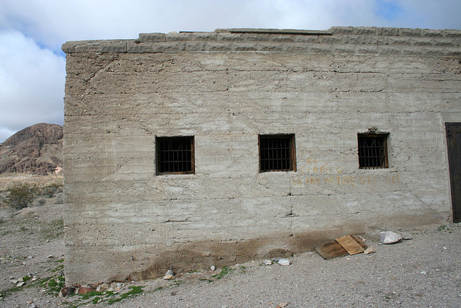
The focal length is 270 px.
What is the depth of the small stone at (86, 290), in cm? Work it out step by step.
Edges: (77, 292), (94, 289)
True size: about 31.1 cm
Size in the image = sqrt((94 - 77)^2 + (292 - 289)^2) = 17 px
Distance from the camera = focal length * true size / size in the image = 270 * 31.1 / 17 = 493.9 cm
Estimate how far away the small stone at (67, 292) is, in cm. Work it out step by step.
Edges: (60, 292), (75, 289)
True size: about 28.2 cm
Size in the image = sqrt((75 - 60)^2 + (292 - 289)^2) = 15 px
Distance from the camera = focal length * true size / size in the image = 270 * 28.2 / 15 = 507.6 cm
